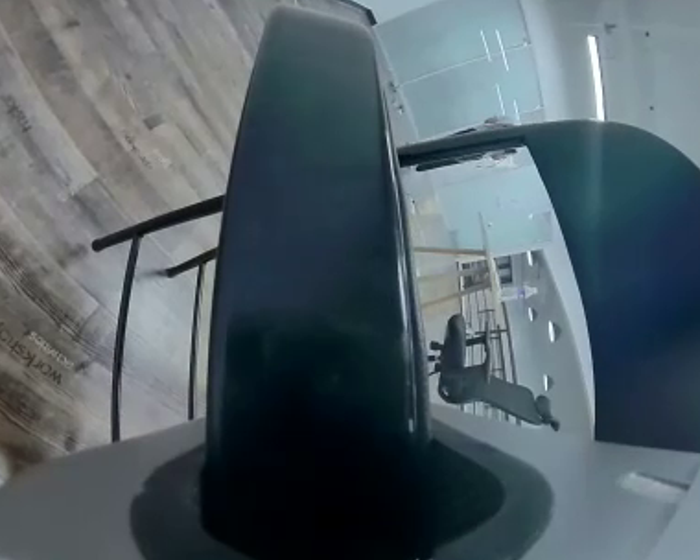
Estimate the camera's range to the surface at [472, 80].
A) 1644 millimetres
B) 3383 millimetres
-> B
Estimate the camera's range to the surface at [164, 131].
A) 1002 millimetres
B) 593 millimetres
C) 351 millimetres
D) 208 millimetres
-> B
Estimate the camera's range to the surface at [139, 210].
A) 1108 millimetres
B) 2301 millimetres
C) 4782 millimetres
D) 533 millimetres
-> D
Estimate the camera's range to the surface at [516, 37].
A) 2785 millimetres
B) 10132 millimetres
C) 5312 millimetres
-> A
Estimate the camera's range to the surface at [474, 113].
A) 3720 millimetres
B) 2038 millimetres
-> A
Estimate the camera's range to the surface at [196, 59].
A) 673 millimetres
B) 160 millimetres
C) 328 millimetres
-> A
